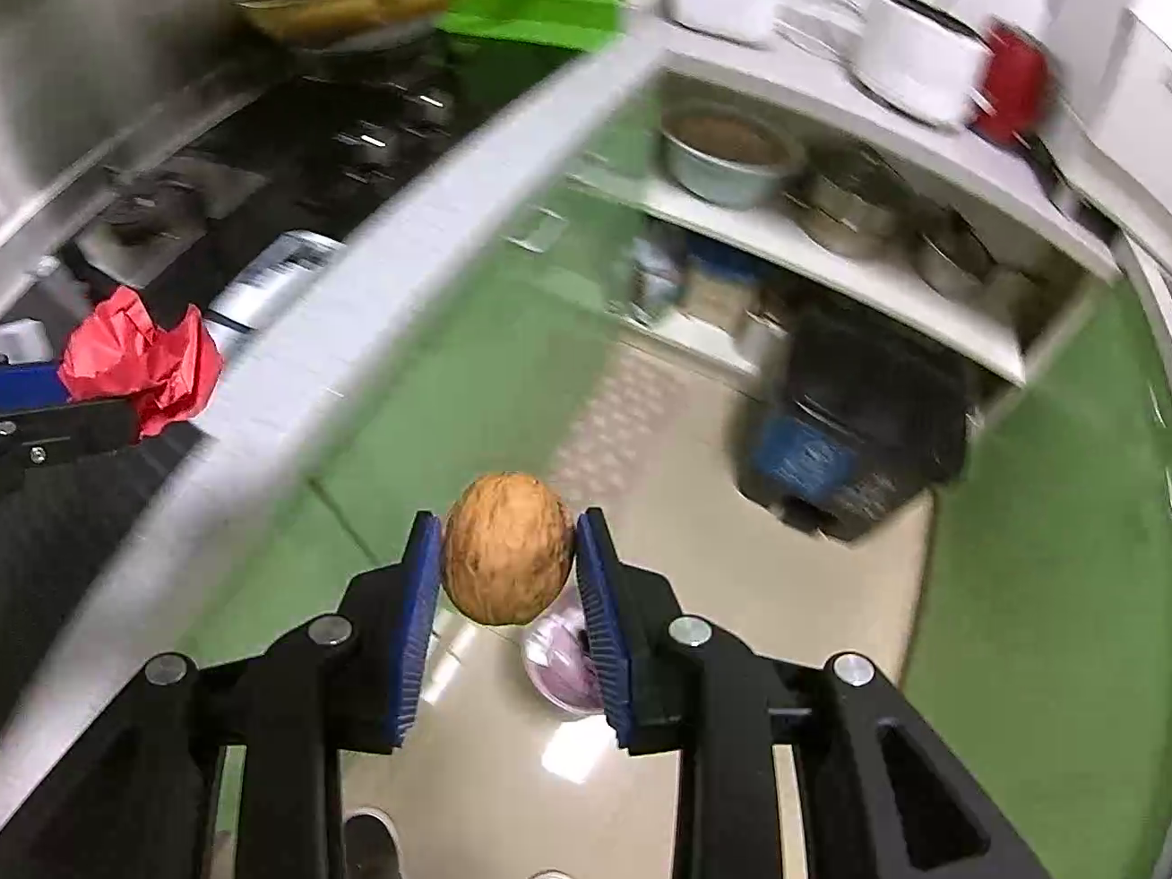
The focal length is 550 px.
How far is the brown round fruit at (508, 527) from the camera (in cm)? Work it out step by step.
Physical size ≈ 3.5 cm
Edge pixels: (508, 473), (508, 624)
Size in pixels = 624 - 473 = 151 px
Distance from the camera = focal length · physical size / size in pixels = 550 · 3.5 / 151 = 12.7 cm
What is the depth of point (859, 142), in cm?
89.3
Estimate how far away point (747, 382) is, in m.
1.259
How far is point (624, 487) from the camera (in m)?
1.167
